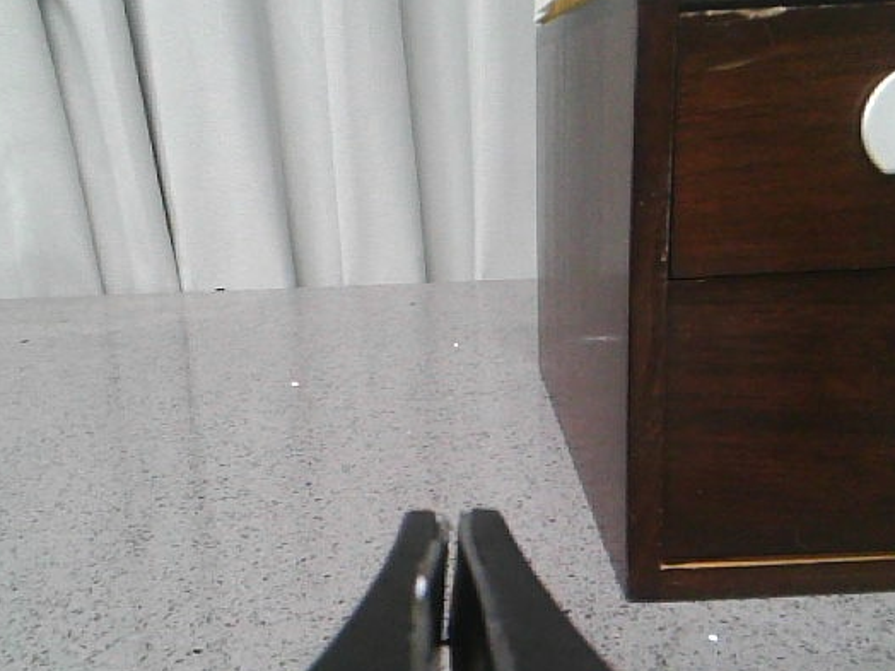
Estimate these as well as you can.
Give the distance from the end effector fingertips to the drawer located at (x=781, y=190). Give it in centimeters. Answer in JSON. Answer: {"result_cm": 19.2}
